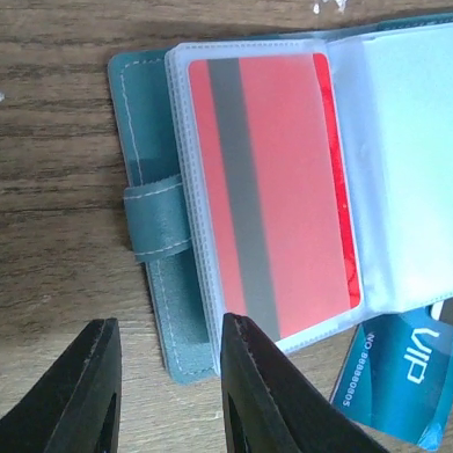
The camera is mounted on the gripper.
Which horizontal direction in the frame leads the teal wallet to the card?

right

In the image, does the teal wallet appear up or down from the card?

down

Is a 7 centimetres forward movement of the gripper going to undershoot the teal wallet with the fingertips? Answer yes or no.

no

